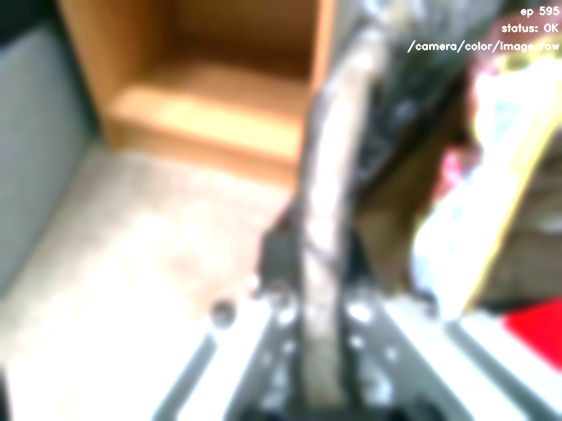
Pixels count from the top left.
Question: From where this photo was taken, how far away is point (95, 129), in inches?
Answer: That's 23.3 inches.

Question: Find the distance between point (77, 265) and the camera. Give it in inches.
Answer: Depth: 16.9 inches.

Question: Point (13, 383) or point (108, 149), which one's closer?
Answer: Pretty sure it's point (13, 383).

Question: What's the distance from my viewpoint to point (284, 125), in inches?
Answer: It's about 21.0 inches away.

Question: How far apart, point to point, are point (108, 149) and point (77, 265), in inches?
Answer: Close to 8.3 inches.

